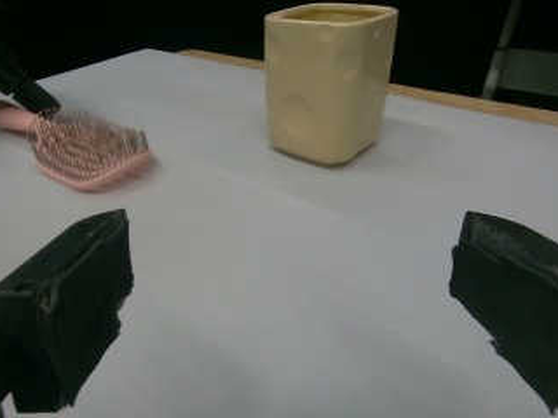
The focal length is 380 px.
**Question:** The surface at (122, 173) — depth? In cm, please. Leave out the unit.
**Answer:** 29.4

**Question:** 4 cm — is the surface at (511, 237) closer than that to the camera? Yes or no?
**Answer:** no

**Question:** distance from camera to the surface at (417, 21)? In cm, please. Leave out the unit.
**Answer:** 167.7

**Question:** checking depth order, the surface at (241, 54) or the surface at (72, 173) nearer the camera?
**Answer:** surface at (72, 173)

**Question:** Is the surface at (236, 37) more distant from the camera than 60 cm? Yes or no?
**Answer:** yes

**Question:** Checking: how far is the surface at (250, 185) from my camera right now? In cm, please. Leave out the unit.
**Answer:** 29.5

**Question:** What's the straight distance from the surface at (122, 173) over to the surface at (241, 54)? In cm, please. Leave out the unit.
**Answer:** 140.4

